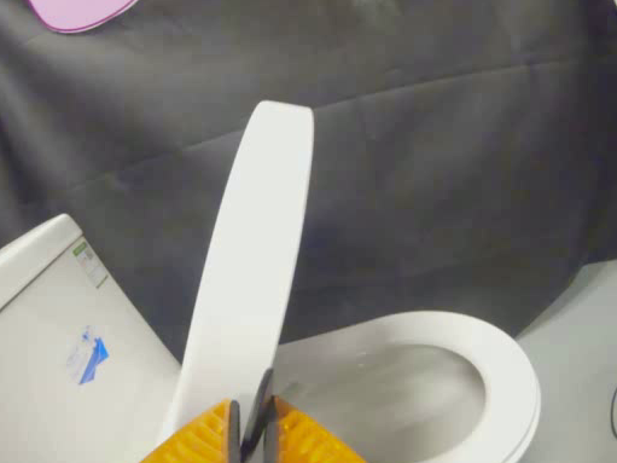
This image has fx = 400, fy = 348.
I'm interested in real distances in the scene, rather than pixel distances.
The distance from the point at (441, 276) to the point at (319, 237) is 11.1 inches.
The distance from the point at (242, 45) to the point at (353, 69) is 8.0 inches.
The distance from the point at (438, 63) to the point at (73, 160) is 30.1 inches.
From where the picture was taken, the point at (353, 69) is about 25.7 inches away.
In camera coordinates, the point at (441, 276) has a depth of 32.0 inches.
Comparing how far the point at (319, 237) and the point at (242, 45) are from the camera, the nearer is the point at (242, 45).
